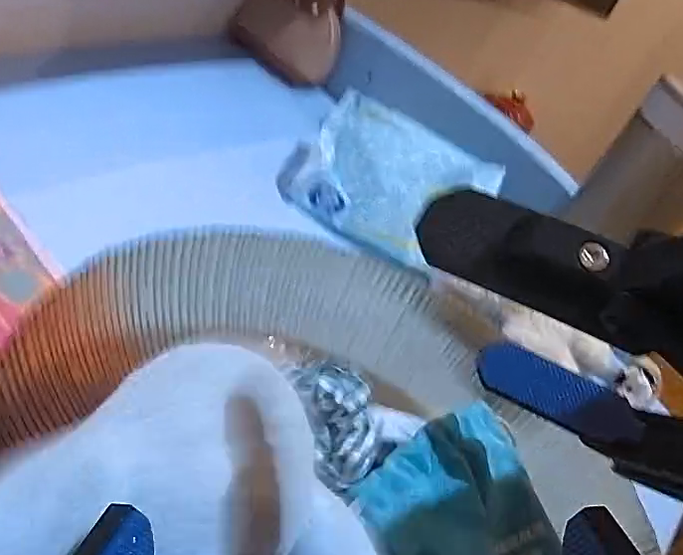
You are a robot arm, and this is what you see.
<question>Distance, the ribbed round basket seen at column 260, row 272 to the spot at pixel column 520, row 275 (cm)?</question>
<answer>~17.5 cm</answer>
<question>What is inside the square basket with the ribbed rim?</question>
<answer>The ribbed basket is round rather than square, and it holds cloth items.</answer>
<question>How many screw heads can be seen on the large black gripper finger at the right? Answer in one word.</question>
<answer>One</answer>
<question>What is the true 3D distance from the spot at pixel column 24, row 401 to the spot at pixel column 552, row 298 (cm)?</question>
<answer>~15.2 cm</answer>
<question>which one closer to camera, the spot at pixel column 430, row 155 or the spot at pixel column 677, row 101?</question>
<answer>the spot at pixel column 677, row 101</answer>
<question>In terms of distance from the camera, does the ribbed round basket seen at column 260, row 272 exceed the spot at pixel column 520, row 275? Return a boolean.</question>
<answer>true</answer>
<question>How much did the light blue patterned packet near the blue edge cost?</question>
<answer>Can't tell from a photo.</answer>
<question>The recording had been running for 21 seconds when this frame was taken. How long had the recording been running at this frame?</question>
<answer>21 seconds</answer>
